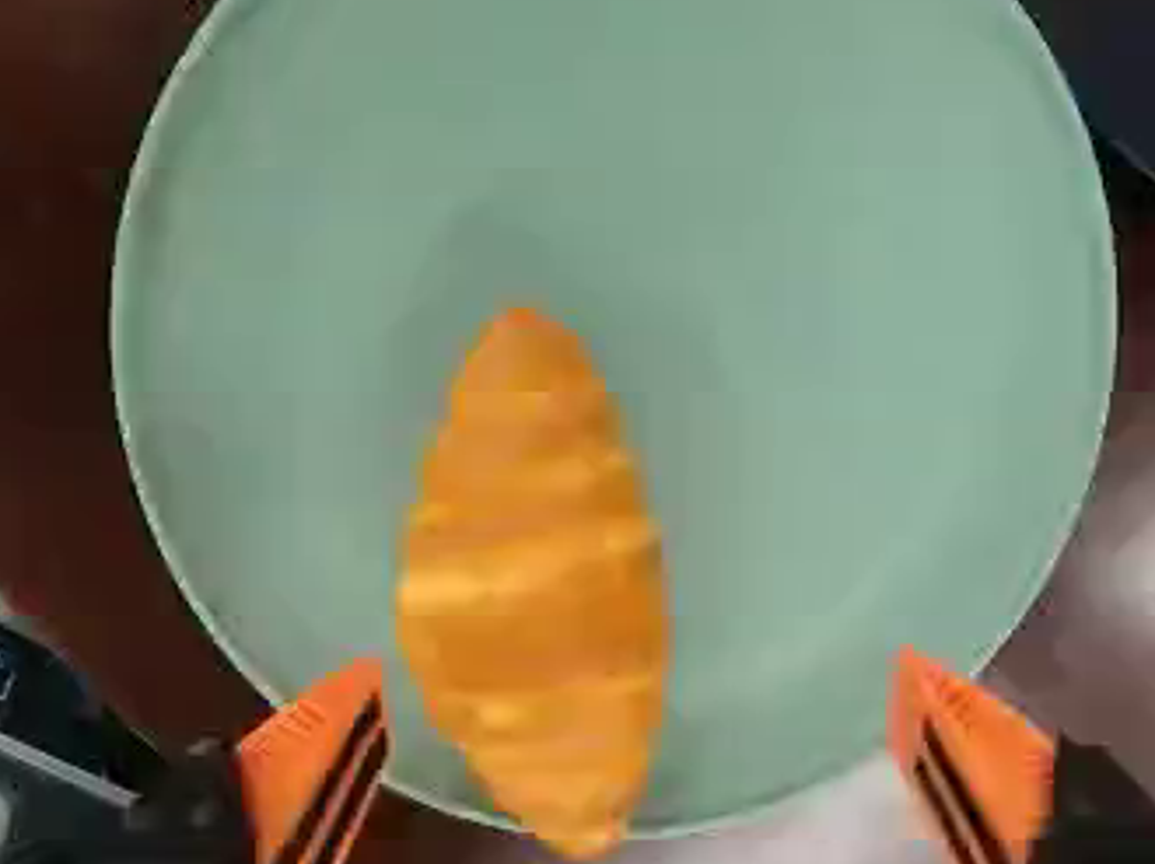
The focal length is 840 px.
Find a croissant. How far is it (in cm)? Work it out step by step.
Position in the image: (537, 585)
Opposite edges: (530, 309), (530, 834)
Size in the image = 834 - 309 = 525 px
True size: about 13.2 cm
Distance = focal length * true size / size in the image = 840 * 13.2 / 525 = 21.1 cm
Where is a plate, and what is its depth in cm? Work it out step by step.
Position in the image: (820, 194)
Opposite edges: (118, 287), (1110, 342)
Size in the image = sqrt((1110 - 118)^2 + (342 - 287)^2) = 994 px
True size: about 25.4 cm
Distance = focal length * true size / size in the image = 840 * 25.4 / 994 = 21.5 cm
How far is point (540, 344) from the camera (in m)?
0.201
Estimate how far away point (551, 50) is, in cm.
20.3
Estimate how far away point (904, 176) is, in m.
0.224
